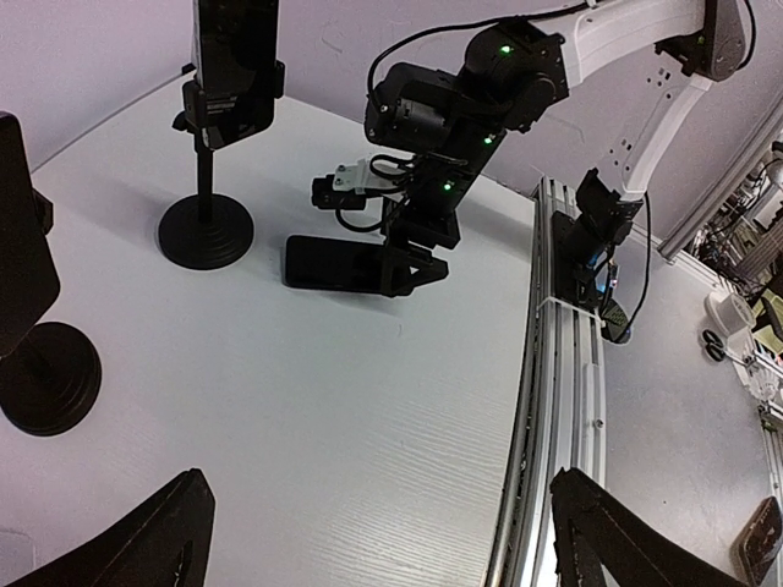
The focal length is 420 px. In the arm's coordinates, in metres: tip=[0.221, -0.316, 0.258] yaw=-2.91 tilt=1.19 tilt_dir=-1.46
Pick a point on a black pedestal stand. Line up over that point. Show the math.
Black pedestal stand: pixel (50, 378)
Spot straight below the gripper: (294, 560)
Offset right in the picture ~ -0.238 m
Offset up in the picture ~ 0.106 m
Picture right, in the arm's axes = (cos(yaw), sin(yaw)) = (cos(-2.91), sin(-2.91)) = (-0.973, -0.230)
Picture up, in the arm's axes = (-sin(yaw), cos(yaw)) = (0.230, -0.973)
Move = offset right * picture right + offset up * picture up = -0.238 * (-0.973, -0.230) + 0.106 * (0.230, -0.973) = (0.256, -0.048) m
Target = tip + move = (0.221, -0.316) + (0.256, -0.048) = (0.477, -0.364) m
Distance to move = sqrt(0.256**2 + (-0.048)**2) = 0.260 m
Lined up to begin with (within 0.02 m)? 0.260 >= 0.02, so no
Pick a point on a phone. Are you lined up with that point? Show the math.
Phone: pixel (240, 73)
Spot straight below the gripper: (294, 560)
Offset right in the picture ~ -0.105 m
Offset up in the picture ~ 0.291 m
Picture right, in the arm's axes = (cos(yaw), sin(yaw)) = (cos(-2.91), sin(-2.91)) = (-0.973, -0.230)
Picture up, in the arm's axes = (-sin(yaw), cos(yaw)) = (0.230, -0.973)
Move = offset right * picture right + offset up * picture up = -0.105 * (-0.973, -0.230) + 0.291 * (0.230, -0.973) = (0.169, -0.259) m
Target = tip + move = (0.221, -0.316) + (0.169, -0.259) = (0.390, -0.575) m
Distance to move = sqrt(0.169**2 + (-0.259)**2) = 0.309 m
Lined up (within 0.02 m)? 0.309 >= 0.02, so no
